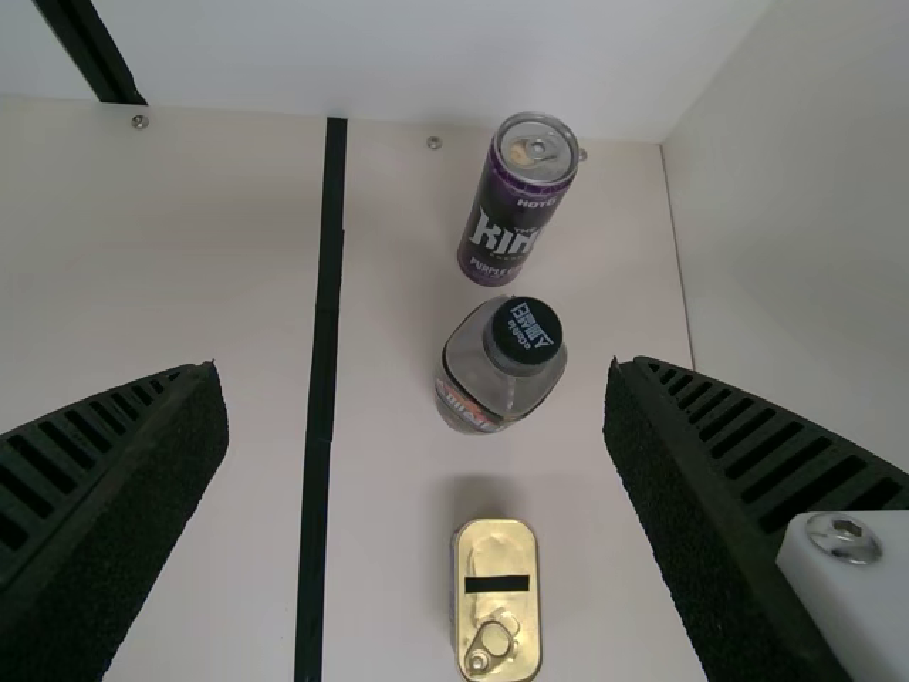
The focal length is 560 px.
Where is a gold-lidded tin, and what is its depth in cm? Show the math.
Pixel: (493, 550)
Edge pixels: (452, 600), (539, 600)
Span in pixels = 539 - 452 = 87 px
Actual span: about 5.6 cm
Depth = focal length * actual span / span in pixels = 560 * 5.6 / 87 = 36.0 cm
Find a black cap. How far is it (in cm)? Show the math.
Pixel: (526, 323)
Edge pixels: (492, 331), (561, 331)
Span in pixels = 561 - 492 = 69 px
Actual span: about 3.7 cm
Depth = focal length * actual span / span in pixels = 560 * 3.7 / 69 = 30.0 cm
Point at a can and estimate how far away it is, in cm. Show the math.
Pixel: (531, 159)
Edge pixels: (479, 187), (553, 212)
Span in pixels = sqrt((553 - 479)^2 + (212 - 187)^2) = 78 px
Actual span: about 5.1 cm
Depth = focal length * actual span / span in pixels = 560 * 5.1 / 78 = 36.6 cm
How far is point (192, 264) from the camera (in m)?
0.445
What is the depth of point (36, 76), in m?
0.451
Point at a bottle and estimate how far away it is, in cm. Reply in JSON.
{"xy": [503, 358], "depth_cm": 28.7}
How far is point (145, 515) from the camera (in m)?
0.078
